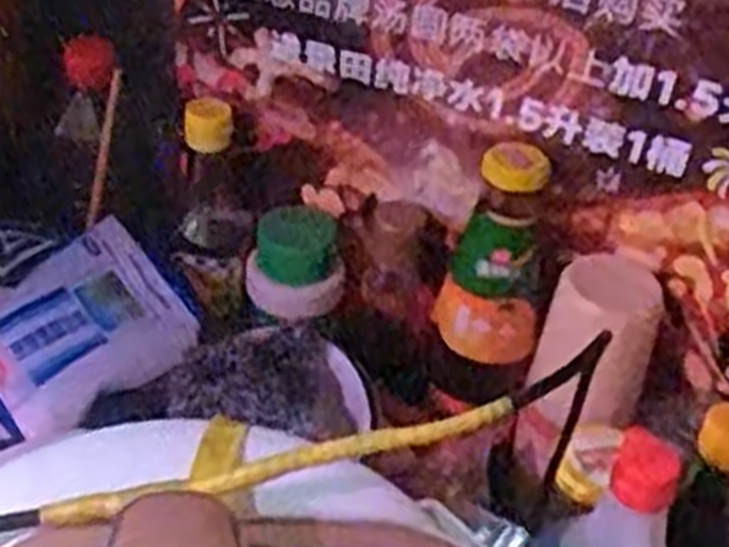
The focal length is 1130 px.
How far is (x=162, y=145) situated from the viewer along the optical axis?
29.60 inches

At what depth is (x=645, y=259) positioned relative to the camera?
70.0 centimetres

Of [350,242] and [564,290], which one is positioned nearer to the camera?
[564,290]

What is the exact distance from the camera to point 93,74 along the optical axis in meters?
0.71

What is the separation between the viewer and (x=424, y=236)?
29.18 inches

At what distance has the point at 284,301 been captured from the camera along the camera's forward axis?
776 mm

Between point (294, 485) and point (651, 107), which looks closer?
point (294, 485)

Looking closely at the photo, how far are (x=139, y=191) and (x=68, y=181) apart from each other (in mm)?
49

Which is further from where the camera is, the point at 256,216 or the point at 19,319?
the point at 256,216

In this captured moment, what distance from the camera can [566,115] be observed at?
666 millimetres

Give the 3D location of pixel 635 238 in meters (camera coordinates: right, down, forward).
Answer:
(0.160, -0.022, 0.693)

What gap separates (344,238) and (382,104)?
0.10 metres

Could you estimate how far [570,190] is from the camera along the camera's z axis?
2.243 feet

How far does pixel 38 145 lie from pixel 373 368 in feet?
0.90

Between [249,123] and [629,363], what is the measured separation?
0.930ft

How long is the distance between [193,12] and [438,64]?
0.16 meters

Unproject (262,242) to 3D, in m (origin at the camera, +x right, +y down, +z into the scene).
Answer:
(-0.070, -0.021, 0.776)

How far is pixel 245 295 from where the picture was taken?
31.03 inches

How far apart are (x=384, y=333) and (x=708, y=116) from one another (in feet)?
0.85

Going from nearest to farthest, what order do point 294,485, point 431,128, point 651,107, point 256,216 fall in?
point 294,485, point 651,107, point 431,128, point 256,216

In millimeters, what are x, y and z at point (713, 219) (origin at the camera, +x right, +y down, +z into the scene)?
(196, -32, 663)

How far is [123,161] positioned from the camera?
0.75 meters

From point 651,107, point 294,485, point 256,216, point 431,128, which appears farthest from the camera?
point 256,216
